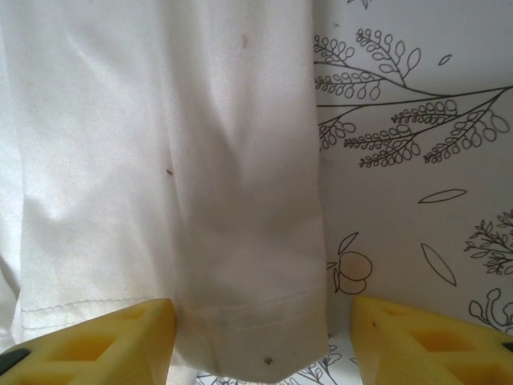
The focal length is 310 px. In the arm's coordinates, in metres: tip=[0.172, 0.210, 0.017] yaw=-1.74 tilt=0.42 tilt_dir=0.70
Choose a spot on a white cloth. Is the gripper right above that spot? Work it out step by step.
White cloth: at (125, 91)
Where the gripper would land: (262, 311)
Offset right in the picture: about -0.044 m
Offset up in the picture: about 0.066 m
Picture right, in the arm's axes = (cos(yaw), sin(yaw)) = (cos(-1.74), sin(-1.74)) = (-0.168, -0.986)
Picture up, in the arm's axes = (-sin(yaw), cos(yaw)) = (0.986, -0.168)
Move = offset right * picture right + offset up * picture up = -0.044 * (-0.168, -0.986) + 0.066 * (0.986, -0.168) = (0.072, 0.032) m
New position = tip + move = (0.172, 0.210) + (0.072, 0.032) = (0.244, 0.242) m
Distance to move = sqrt(0.072^2 + 0.032^2) = 0.079 m
Lined up (within 0.02 m)? 0.079 >= 0.02, so no
